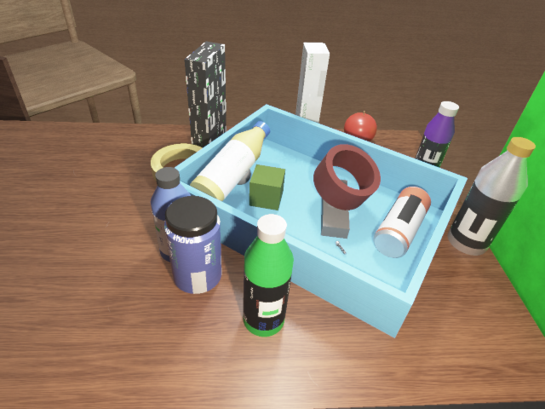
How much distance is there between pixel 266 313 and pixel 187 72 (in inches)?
17.05

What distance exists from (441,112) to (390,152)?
0.350ft

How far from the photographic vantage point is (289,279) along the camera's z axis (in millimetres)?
448

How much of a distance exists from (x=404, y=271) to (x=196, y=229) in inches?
12.79

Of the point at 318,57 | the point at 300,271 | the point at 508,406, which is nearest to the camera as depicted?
the point at 508,406

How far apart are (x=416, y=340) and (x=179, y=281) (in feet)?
1.054

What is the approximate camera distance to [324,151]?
0.778 meters

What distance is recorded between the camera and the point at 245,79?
2441 mm

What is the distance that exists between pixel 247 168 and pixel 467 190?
4.653 ft

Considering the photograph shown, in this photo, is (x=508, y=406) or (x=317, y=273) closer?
(x=508, y=406)

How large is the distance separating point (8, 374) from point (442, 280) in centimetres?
57.7

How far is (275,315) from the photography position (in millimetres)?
479

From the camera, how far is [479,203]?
581mm

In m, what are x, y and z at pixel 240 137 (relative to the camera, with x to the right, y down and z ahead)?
(-0.053, -0.111, 0.663)

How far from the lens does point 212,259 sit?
511mm

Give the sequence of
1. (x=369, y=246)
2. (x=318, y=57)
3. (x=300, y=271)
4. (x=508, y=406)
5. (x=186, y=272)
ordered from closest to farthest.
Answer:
1. (x=508, y=406)
2. (x=186, y=272)
3. (x=300, y=271)
4. (x=369, y=246)
5. (x=318, y=57)

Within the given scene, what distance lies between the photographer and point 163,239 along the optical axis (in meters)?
0.556

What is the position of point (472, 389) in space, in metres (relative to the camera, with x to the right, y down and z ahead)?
(0.237, 0.220, 0.473)

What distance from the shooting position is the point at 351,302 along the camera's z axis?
52.6 cm

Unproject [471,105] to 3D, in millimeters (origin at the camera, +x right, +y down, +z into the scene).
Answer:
(1187, -592, 2375)

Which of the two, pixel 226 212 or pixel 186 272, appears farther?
pixel 226 212

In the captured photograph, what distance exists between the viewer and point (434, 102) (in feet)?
7.775
